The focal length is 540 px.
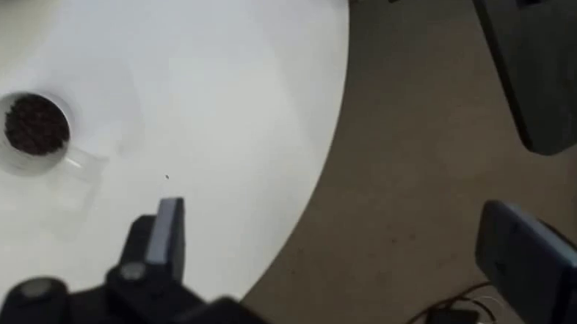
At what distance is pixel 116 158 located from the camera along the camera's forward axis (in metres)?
0.582

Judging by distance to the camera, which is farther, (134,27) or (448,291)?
(448,291)

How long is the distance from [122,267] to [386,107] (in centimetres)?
140.2

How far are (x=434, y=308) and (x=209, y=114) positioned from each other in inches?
47.85

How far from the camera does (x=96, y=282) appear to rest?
600mm

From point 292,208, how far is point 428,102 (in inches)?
37.68

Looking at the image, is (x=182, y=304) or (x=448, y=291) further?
(x=448, y=291)

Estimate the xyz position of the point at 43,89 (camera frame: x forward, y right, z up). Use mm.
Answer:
(552, -262, 78)

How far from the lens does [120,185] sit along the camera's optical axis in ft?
1.928

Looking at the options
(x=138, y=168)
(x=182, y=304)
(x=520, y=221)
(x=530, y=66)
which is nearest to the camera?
(x=182, y=304)

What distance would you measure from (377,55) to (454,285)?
696mm

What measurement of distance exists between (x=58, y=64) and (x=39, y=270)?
23.3 cm

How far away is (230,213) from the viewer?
2.045 feet

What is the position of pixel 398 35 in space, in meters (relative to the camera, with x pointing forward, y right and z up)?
(1.448, 0.283, 0.332)

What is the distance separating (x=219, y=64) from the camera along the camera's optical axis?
591 millimetres

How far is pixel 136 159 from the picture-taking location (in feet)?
1.927

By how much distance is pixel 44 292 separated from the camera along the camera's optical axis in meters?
0.099

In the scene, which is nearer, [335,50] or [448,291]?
[335,50]

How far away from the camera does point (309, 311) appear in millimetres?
1515

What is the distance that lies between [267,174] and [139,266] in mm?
512

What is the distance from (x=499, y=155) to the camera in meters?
1.564

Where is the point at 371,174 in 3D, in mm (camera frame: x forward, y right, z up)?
(1494, 222, -35)

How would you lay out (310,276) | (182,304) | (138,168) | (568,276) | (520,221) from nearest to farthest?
(182,304)
(568,276)
(520,221)
(138,168)
(310,276)
